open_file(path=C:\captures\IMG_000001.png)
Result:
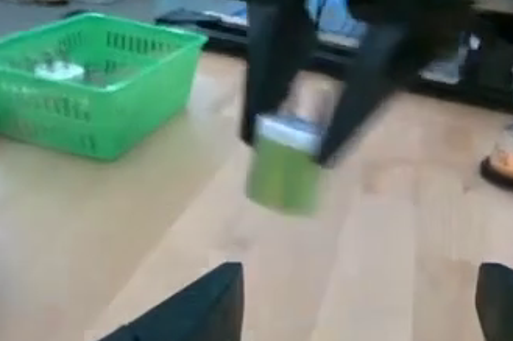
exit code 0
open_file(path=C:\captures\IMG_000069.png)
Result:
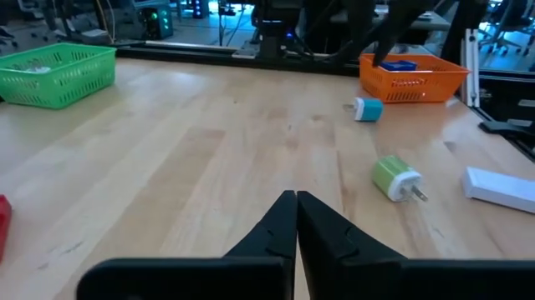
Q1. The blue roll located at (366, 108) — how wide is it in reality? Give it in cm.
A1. 3.8

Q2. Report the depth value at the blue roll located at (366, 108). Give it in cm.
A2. 37.0

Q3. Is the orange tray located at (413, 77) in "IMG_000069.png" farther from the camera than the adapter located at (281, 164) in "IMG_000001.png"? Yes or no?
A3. Yes.

